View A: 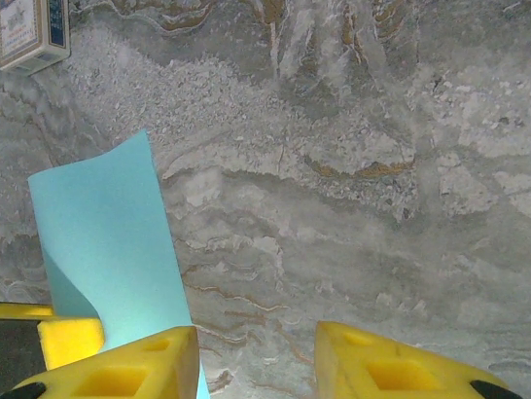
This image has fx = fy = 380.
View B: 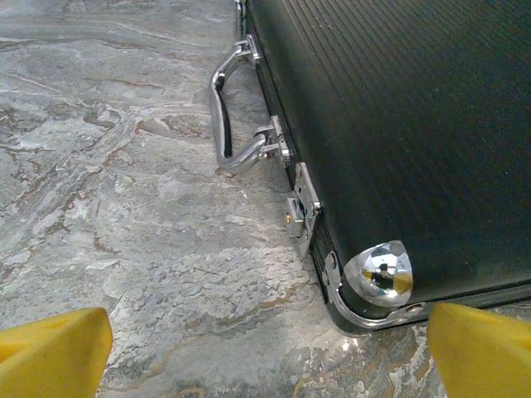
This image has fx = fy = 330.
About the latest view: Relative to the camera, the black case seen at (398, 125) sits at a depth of 13.3 centimetres.
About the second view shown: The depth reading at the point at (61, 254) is 16.5 centimetres.
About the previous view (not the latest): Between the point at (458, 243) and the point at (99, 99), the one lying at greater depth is the point at (99, 99).
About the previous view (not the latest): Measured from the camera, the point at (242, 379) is 16.9 centimetres away.
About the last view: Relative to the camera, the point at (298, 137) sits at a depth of 14.8 centimetres.
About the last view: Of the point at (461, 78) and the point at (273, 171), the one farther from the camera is the point at (273, 171).
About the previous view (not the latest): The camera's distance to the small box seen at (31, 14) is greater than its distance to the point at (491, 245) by 11.1 centimetres.
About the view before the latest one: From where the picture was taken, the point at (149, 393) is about 6.1 centimetres away.
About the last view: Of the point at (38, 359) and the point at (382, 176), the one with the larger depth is the point at (382, 176).
